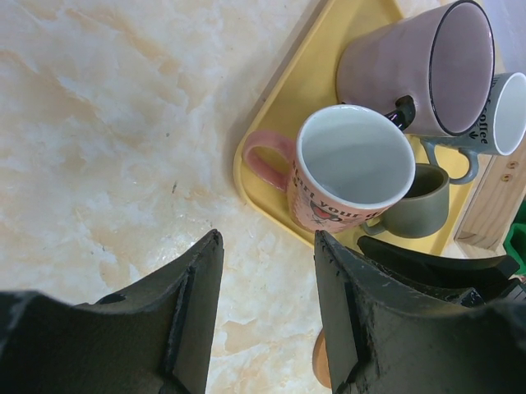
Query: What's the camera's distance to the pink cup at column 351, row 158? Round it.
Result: It's 9 in away.
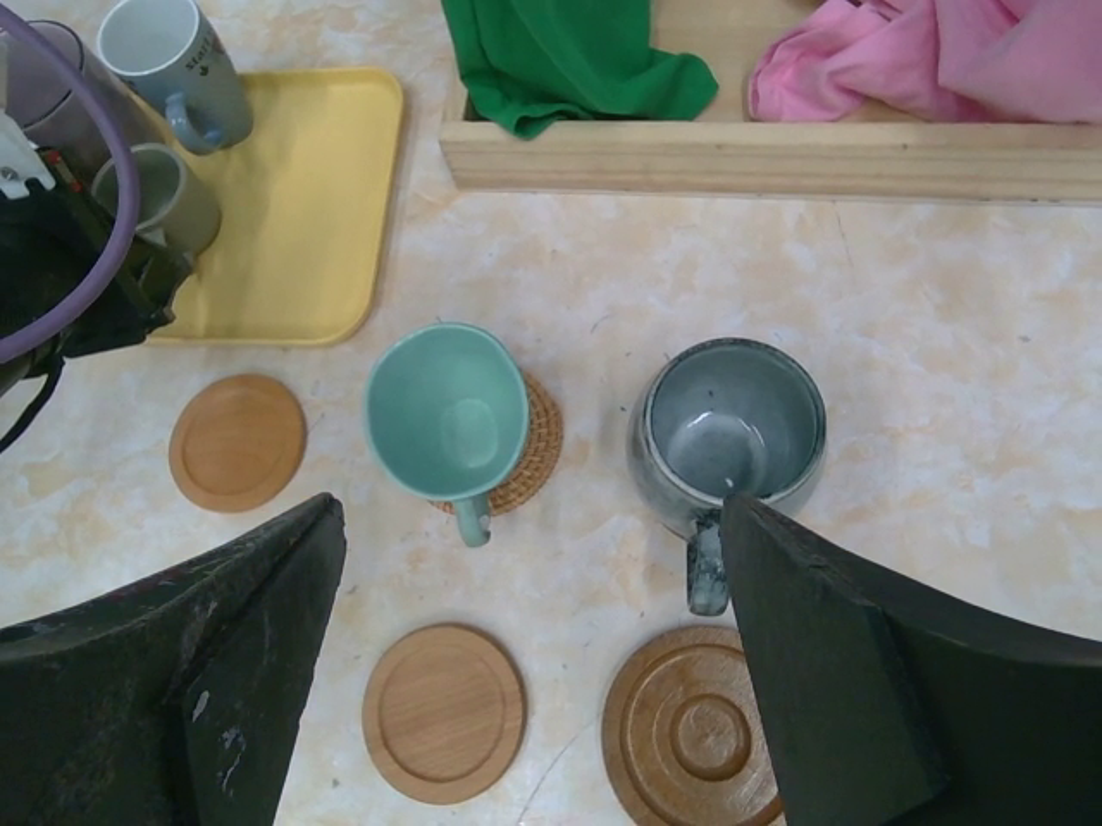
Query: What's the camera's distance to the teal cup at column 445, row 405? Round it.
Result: It's 16 in away.
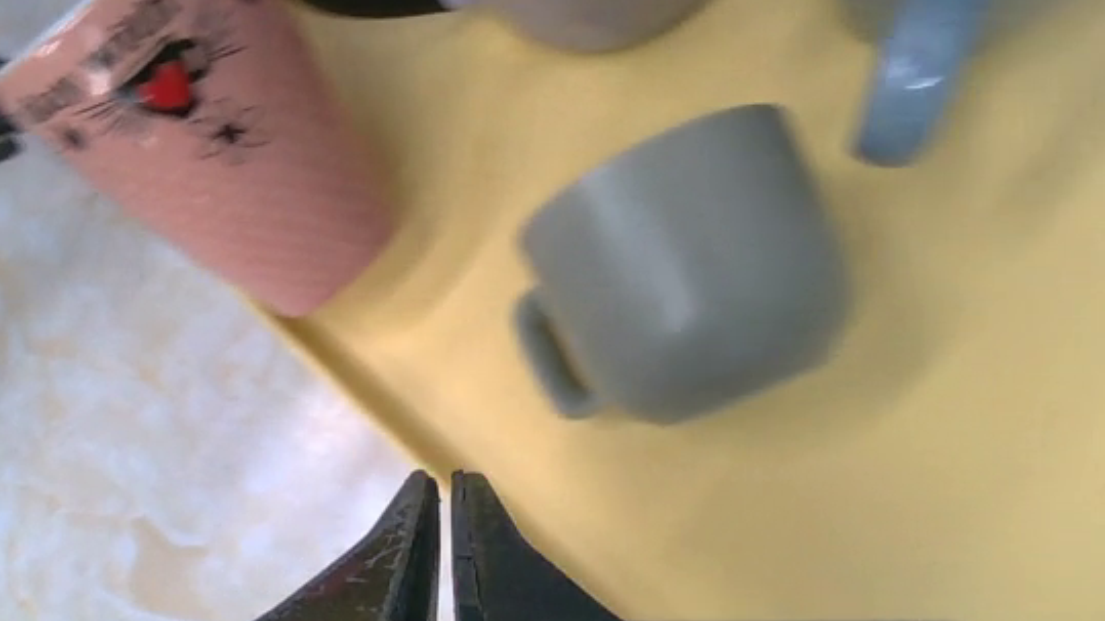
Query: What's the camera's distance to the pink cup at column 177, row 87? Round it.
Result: It's 7 in away.
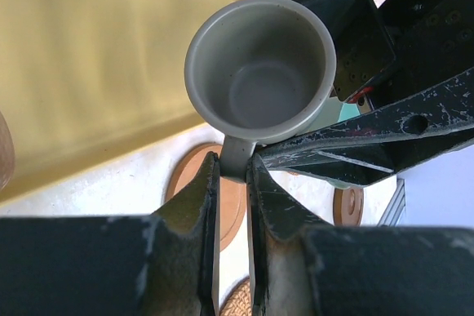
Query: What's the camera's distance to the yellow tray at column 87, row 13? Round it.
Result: It's 7 in away.
